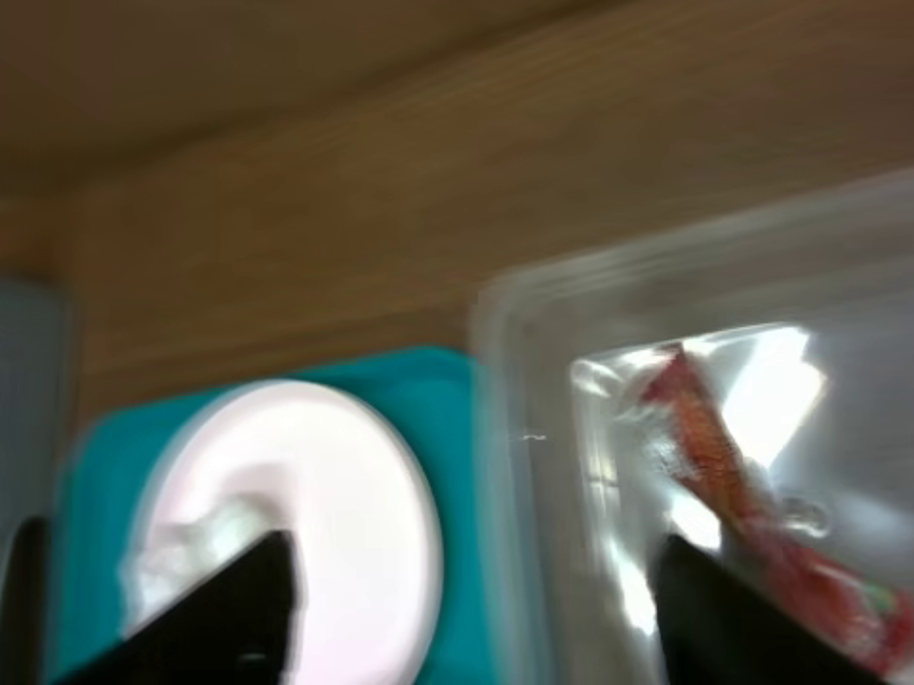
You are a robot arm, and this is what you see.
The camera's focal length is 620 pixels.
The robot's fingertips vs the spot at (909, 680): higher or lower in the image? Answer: higher
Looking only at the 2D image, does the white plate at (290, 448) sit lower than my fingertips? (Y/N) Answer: N
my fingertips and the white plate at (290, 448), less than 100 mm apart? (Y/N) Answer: N
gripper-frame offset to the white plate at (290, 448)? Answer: 96 mm to the left / 113 mm down / 196 mm forward
